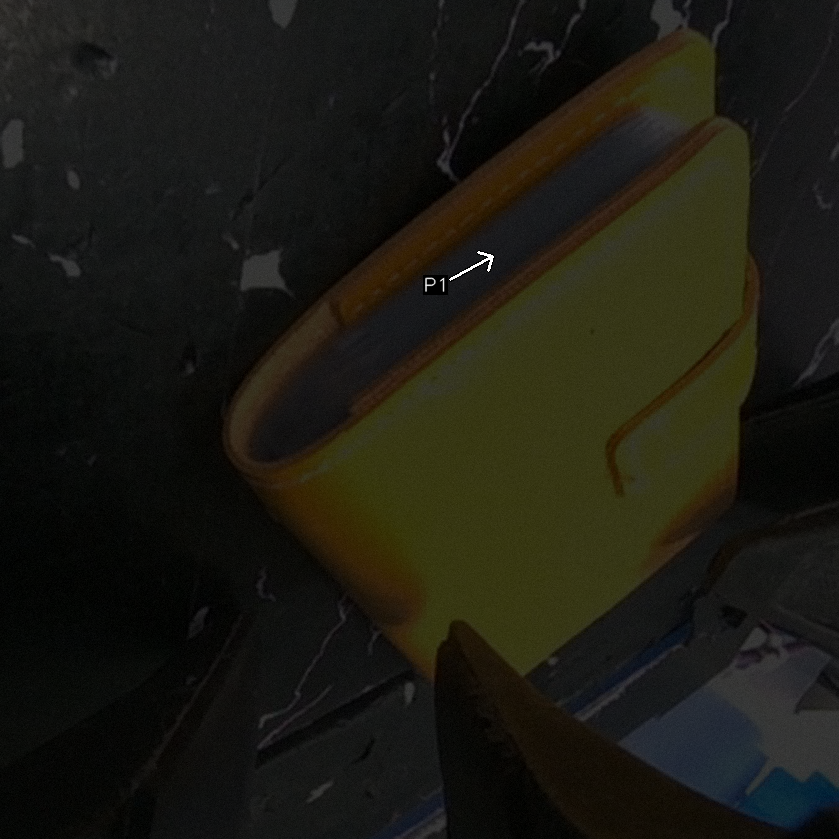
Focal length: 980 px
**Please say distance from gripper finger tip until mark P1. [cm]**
6.2 cm

